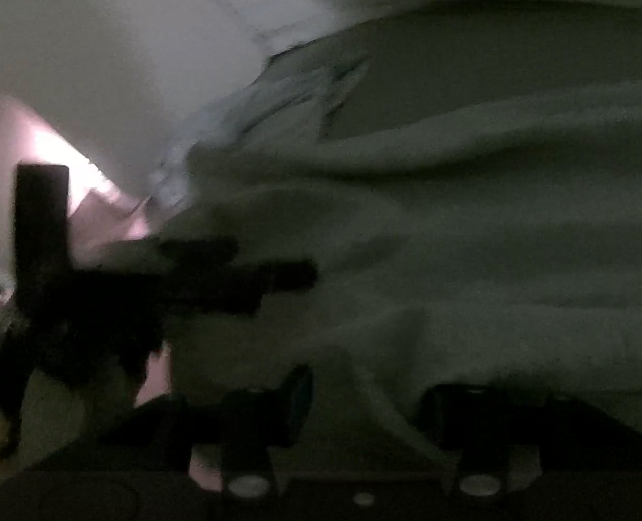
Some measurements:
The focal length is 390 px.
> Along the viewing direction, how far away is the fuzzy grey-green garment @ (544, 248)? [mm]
159 mm
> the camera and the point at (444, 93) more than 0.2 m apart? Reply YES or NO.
YES
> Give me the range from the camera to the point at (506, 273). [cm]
16.5 cm
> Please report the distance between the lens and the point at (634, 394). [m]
0.107 m
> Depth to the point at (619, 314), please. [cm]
12.0 cm
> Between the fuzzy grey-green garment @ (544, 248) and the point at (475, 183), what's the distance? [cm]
7.8 cm
